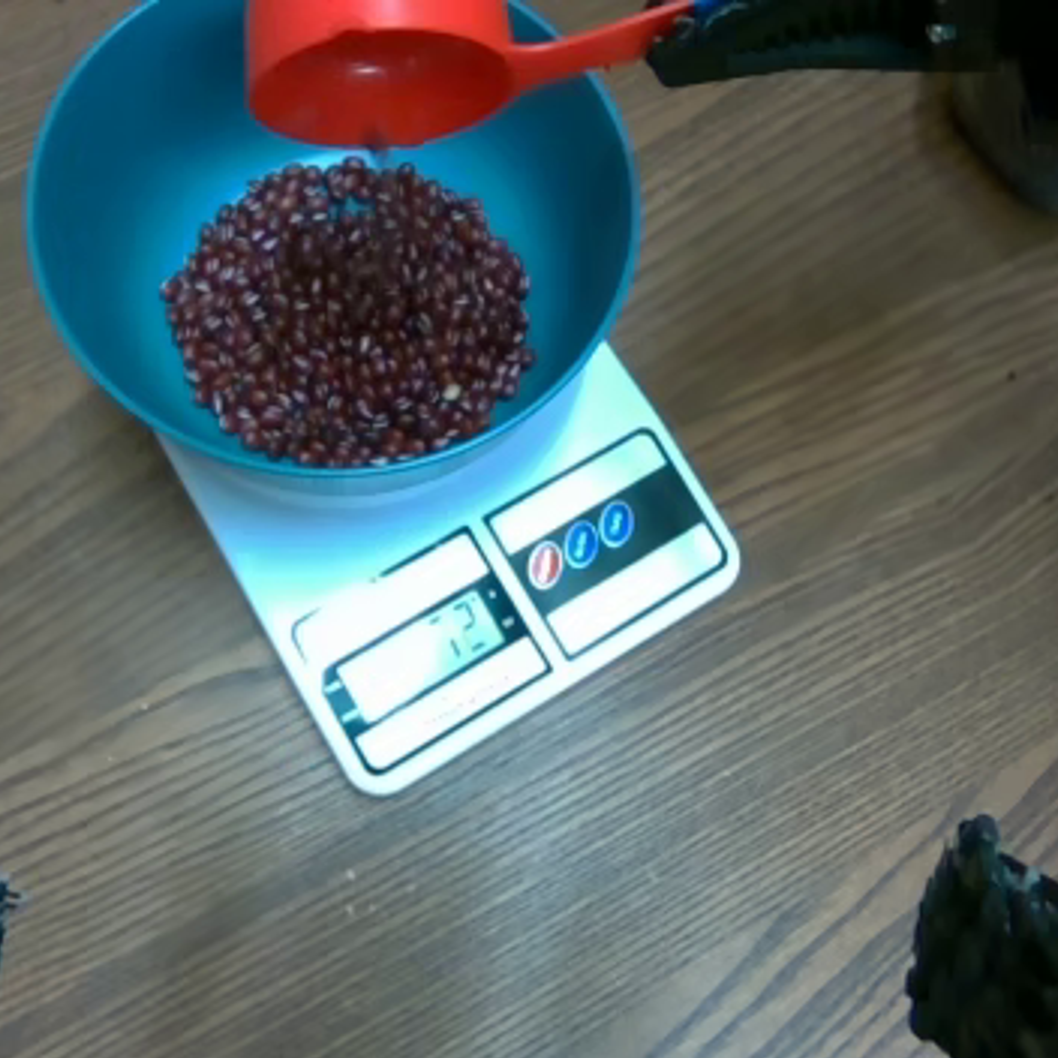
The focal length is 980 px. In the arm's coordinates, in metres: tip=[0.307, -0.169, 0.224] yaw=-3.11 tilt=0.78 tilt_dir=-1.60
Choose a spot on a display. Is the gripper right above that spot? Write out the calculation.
Display: pixel (428, 650)
Spot straight below the gripper: (423, 872)
Offset right in the picture ≈ -0.001 m
Offset up in the picture ≈ 0.069 m
Picture right, in the arm's axes = (cos(yaw), sin(yaw)) = (cos(-3.11), sin(-3.11)) = (-1.000, -0.032)
Picture up, in the arm's axes = (-sin(yaw), cos(yaw)) = (0.032, -1.000)
Move = offset right × picture right + offset up × picture up = -0.001 × (-1.000, -0.032) + 0.069 × (0.032, -1.000) = (0.003, -0.069) m
New position = tip + move = (0.307, -0.169) + (0.003, -0.069) = (0.310, -0.238) m
Length of the move = √(0.003² + (-0.069)²) = 0.069 m
Lined up (within 0.02 m)? 0.069 ≥ 0.02, so no
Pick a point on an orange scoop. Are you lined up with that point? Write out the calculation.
Orange scoop: pixel (383, 73)
Spot straight below the gripper: (423, 872)
Offset right in the picture ≈ -0.017 m
Offset up in the picture ≈ 0.177 m
Picture right, in the arm's axes = (cos(yaw), sin(yaw)) = (cos(-3.11), sin(-3.11)) = (-1.000, -0.032)
Picture up, in the arm's axes = (-sin(yaw), cos(yaw)) = (0.032, -1.000)
Move = offset right × picture right + offset up × picture up = -0.017 × (-1.000, -0.032) + 0.177 × (0.032, -1.000) = (0.023, -0.176) m
New position = tip + move = (0.307, -0.169) + (0.023, -0.176) = (0.330, -0.345) m
Length of the move = √(0.023² + (-0.176)²) = 0.177 m
Lined up (within 0.02 m)? 0.177 ≥ 0.02, so no
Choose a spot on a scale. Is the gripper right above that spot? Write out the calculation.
Scale: pixel (455, 590)
Spot straight below the gripper: (423, 872)
Offset right in the picture ≈ 0.007 m
Offset up in the picture ≈ 0.089 m
Picture right, in the arm's axes = (cos(yaw), sin(yaw)) = (cos(-3.11), sin(-3.11)) = (-1.000, -0.032)
Picture up, in the arm's axes = (-sin(yaw), cos(yaw)) = (0.032, -1.000)
Move = offset right × picture right + offset up × picture up = 0.007 × (-1.000, -0.032) + 0.089 × (0.032, -1.000) = (-0.004, -0.089) m
New position = tip + move = (0.307, -0.169) + (-0.004, -0.089) = (0.303, -0.258) m
Length of the move = √((-0.004)² + (-0.089)²) = 0.089 m
Lined up (within 0.02 m)? 0.089 ≥ 0.02, so no
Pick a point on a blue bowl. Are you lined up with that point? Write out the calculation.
Blue bowl: pixel (154, 145)
Spot straight below the gripper: (423, 872)
Offset right in the picture ≈ -0.092 m
Offset up in the picture ≈ 0.216 m
Picture right, in the arm's axes = (cos(yaw), sin(yaw)) = (cos(-3.11), sin(-3.11)) = (-1.000, -0.032)
Picture up, in the arm's axes = (-sin(yaw), cos(yaw)) = (0.032, -1.000)
Move = offset right × picture right + offset up × picture up = -0.092 × (-1.000, -0.032) + 0.216 × (0.032, -1.000) = (0.099, -0.213) m
New position = tip + move = (0.307, -0.169) + (0.099, -0.213) = (0.406, -0.382) m
Length of the move = √(0.099² + (-0.213)²) = 0.235 m
Lined up (within 0.02 m)? 0.235 ≥ 0.02, so no
